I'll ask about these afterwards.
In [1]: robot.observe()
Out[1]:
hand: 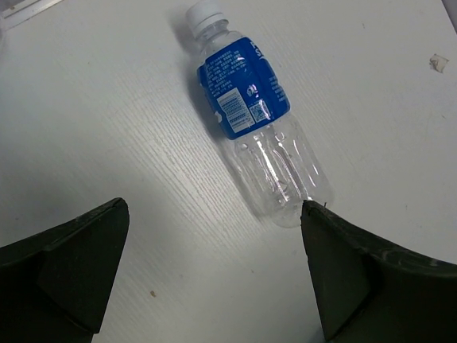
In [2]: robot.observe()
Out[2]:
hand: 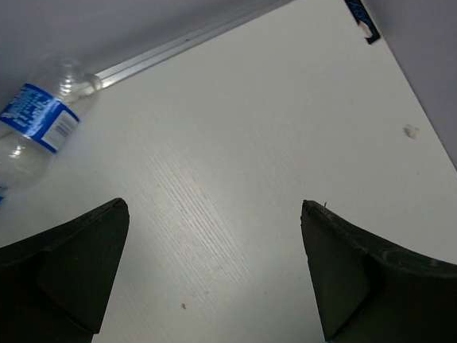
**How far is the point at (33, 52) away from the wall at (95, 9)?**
~6.9 cm

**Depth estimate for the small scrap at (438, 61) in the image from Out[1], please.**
~39.9 cm

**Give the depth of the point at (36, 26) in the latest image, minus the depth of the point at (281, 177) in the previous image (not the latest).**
-7.7 cm

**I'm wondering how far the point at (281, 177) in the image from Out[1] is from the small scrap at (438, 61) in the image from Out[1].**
~26.9 cm

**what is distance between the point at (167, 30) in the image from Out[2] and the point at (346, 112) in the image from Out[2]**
~27.8 cm

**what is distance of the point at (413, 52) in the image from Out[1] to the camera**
~38.5 cm

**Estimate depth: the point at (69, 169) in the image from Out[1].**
~26.2 cm

